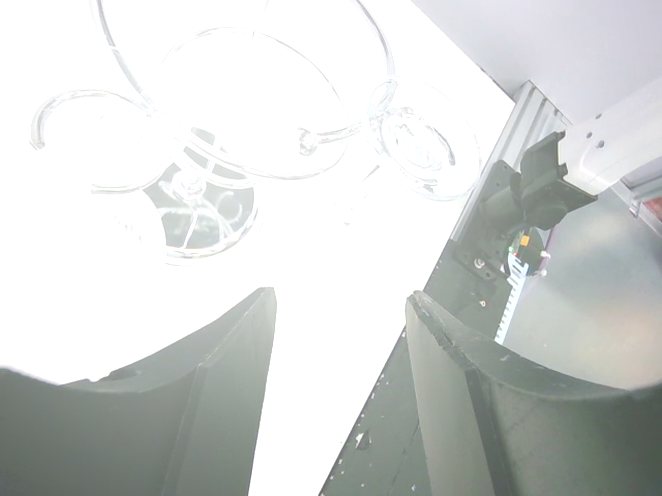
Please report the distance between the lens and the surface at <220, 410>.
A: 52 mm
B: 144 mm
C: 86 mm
C
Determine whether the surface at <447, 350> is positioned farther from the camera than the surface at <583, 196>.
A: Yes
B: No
B
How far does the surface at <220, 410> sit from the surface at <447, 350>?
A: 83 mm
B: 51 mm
B
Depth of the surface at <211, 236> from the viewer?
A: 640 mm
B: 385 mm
B
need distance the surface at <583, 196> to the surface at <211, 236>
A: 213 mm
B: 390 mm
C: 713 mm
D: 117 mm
B
